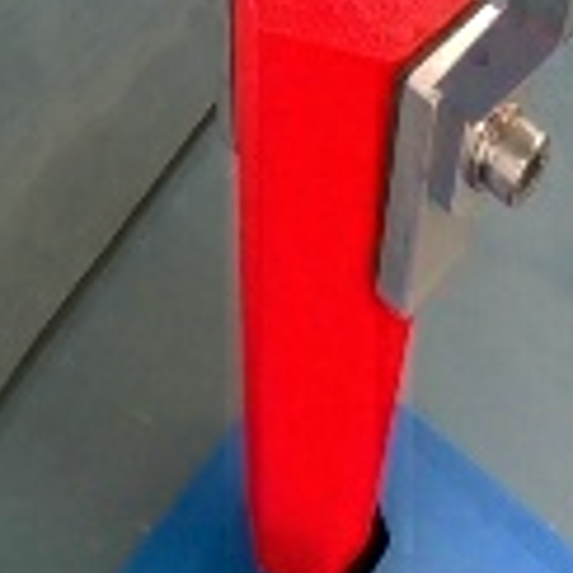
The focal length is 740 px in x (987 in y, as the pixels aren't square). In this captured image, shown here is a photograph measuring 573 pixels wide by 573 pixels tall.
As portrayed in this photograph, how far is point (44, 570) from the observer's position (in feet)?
0.924

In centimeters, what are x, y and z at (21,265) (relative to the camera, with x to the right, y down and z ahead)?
(-11.7, -0.7, 32.5)

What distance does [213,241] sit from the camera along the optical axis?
0.363 meters

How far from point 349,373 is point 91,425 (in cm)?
18.2

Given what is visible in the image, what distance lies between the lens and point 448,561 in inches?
9.04

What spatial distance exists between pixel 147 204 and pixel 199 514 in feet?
0.547

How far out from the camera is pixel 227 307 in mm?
343

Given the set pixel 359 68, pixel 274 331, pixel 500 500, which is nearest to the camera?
pixel 359 68

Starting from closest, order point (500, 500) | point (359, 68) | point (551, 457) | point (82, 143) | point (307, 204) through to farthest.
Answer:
point (359, 68) < point (307, 204) < point (500, 500) < point (551, 457) < point (82, 143)

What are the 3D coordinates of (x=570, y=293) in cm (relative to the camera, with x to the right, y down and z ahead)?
(13.4, 0.3, 34.6)

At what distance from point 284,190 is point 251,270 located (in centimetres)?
2.1

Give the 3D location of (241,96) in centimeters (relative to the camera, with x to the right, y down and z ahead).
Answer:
(-0.8, -2.6, 13.8)

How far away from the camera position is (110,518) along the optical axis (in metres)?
0.292

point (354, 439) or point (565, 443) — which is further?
point (565, 443)

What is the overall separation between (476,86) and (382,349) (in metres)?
0.060

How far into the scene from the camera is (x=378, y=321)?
0.506 ft

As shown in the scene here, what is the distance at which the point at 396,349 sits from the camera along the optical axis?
0.164m

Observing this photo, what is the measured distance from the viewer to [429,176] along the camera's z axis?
12.1 cm

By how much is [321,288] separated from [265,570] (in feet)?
0.323

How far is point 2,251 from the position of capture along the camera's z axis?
32.0cm

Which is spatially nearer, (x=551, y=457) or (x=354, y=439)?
(x=354, y=439)

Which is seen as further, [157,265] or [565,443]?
[157,265]

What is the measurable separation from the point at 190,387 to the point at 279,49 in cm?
21.4
